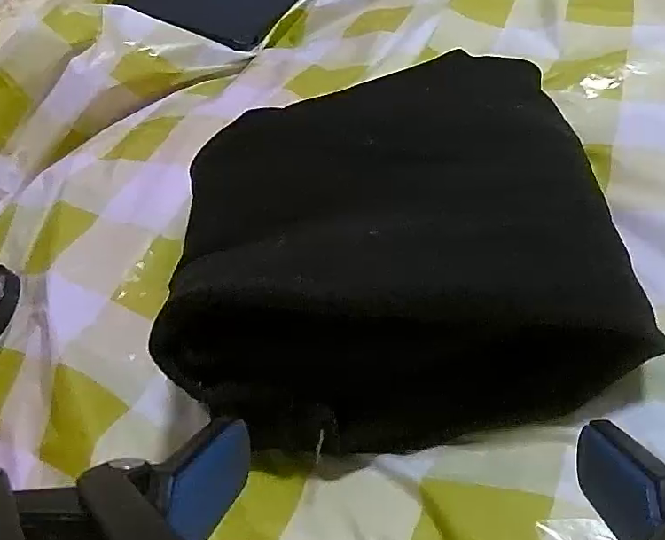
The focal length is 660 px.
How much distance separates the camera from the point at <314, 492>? 28.0 centimeters.
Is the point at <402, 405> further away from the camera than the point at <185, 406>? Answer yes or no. No.
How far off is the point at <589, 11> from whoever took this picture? 48.2 centimeters.
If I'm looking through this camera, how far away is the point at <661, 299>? 29.0 centimeters.
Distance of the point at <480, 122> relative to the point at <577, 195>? 7.0 centimeters.
